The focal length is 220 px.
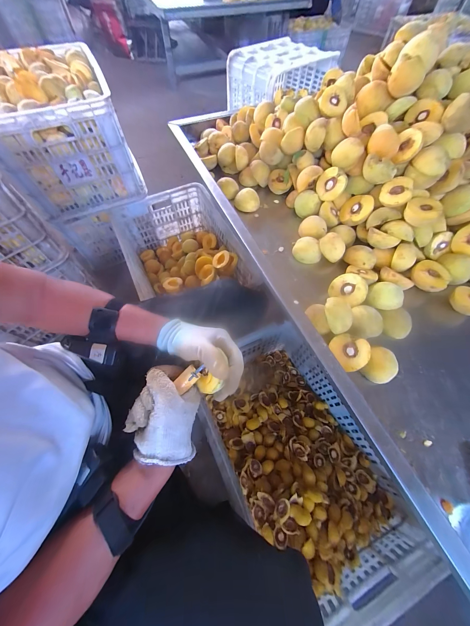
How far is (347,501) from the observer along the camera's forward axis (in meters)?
0.492

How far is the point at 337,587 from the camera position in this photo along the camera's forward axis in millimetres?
411

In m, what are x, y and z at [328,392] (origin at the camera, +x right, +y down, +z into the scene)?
(0.258, 0.220, 0.601)

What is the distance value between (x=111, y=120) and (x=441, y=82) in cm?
80.6

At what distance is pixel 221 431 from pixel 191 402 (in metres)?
0.379

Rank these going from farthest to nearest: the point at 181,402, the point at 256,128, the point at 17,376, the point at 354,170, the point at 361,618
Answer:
the point at 256,128
the point at 354,170
the point at 361,618
the point at 181,402
the point at 17,376

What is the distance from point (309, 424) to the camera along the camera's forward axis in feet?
2.001

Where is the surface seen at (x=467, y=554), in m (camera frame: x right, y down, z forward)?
(0.270, 0.281, 0.252)

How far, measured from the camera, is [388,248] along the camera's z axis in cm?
49.4

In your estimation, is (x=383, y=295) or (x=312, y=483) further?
(x=312, y=483)

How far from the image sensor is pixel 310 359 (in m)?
0.626

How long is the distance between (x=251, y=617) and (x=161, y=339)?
0.336 meters

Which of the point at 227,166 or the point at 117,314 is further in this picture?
the point at 227,166

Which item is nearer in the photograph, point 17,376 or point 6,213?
point 17,376

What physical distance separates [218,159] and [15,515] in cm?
79.5

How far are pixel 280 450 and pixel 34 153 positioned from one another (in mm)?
1053

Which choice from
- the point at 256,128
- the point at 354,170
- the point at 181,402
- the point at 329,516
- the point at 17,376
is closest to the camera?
the point at 17,376

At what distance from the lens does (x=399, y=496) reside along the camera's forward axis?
0.481 m

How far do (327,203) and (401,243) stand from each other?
19.4cm

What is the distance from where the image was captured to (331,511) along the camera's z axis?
1.525ft

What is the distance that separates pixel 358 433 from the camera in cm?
54.2

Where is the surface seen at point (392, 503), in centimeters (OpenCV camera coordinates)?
(36.8, 44.6, 50.7)

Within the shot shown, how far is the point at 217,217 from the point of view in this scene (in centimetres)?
81.1
